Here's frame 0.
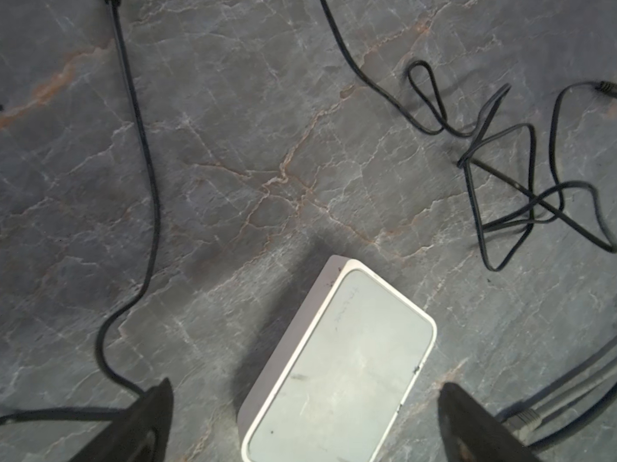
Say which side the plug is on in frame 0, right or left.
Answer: right
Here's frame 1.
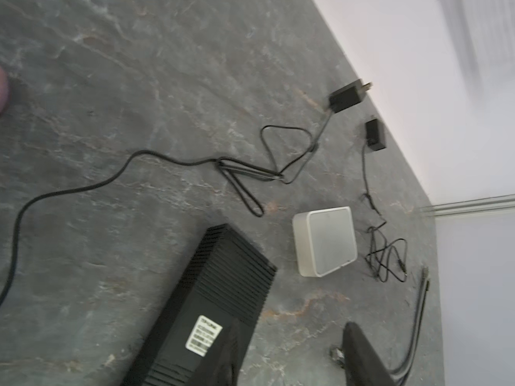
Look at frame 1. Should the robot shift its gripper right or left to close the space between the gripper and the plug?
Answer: right
